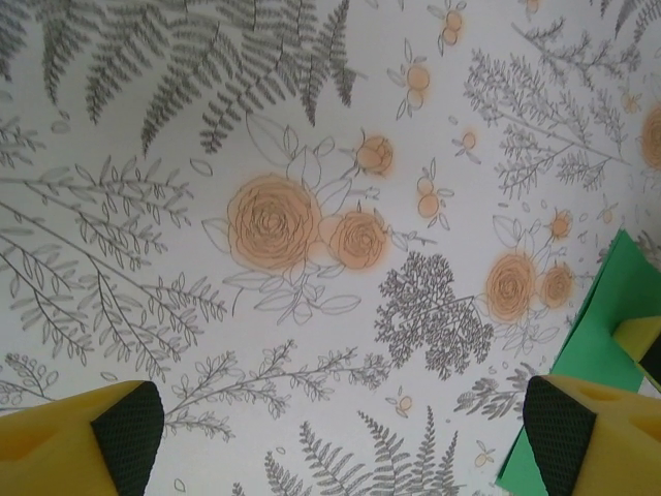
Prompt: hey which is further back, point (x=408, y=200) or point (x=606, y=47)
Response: Point (x=606, y=47).

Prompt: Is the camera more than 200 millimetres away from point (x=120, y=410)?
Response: No.

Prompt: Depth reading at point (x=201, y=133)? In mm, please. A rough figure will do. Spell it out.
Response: One hundred fifty-two millimetres.

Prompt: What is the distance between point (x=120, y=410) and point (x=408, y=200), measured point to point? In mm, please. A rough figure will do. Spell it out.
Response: One hundred fifty-two millimetres.

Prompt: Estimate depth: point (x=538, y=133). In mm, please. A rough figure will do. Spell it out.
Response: Two hundred thirty-two millimetres.

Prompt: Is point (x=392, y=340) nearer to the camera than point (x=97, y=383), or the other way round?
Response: Point (x=97, y=383).

